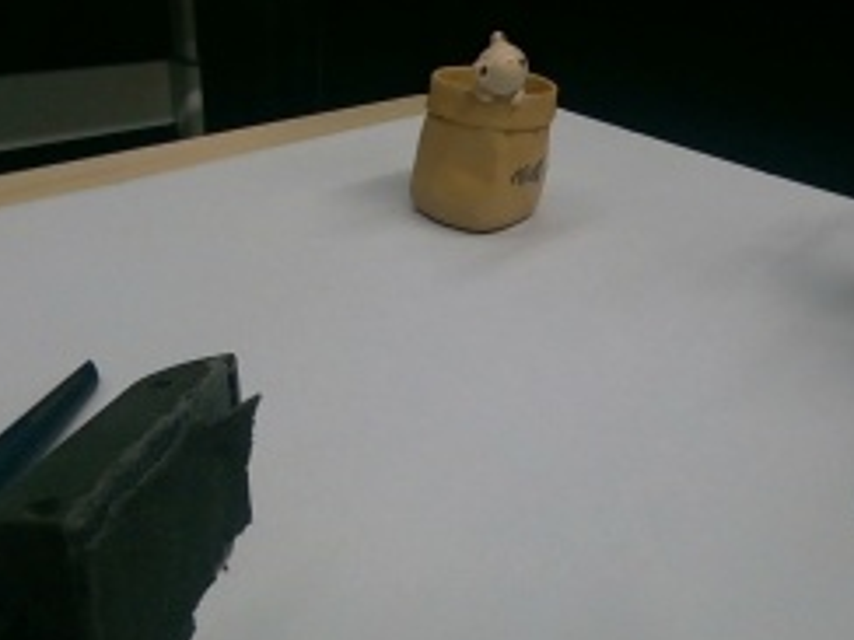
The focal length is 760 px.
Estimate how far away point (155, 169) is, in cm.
51.8
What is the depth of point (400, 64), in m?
1.600
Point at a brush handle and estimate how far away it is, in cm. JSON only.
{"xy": [12, 452], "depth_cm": 22.7}
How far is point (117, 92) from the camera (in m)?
1.768
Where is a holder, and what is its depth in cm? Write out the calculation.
Location: (484, 148)
Opposite edges: (468, 228), (504, 39)
Size in the image = sqrt((504 - 468)^2 + (228 - 39)^2) = 192 px
Actual size ≈ 10.1 cm
Distance = focal length * actual size / size in the image = 760 * 10.1 / 192 = 40.0 cm
